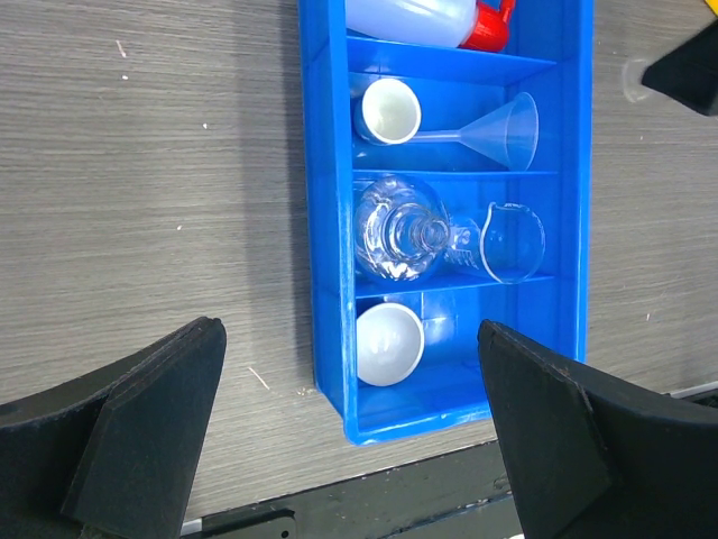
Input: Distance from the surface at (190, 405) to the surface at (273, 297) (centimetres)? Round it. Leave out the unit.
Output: 22
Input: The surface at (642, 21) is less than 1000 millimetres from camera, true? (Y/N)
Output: Y.
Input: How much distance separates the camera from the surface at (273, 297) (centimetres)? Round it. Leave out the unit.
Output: 33
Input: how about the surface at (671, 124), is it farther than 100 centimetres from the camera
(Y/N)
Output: N.
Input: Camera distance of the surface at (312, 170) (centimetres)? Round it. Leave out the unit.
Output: 31
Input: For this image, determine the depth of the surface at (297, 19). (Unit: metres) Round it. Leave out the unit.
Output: 0.32
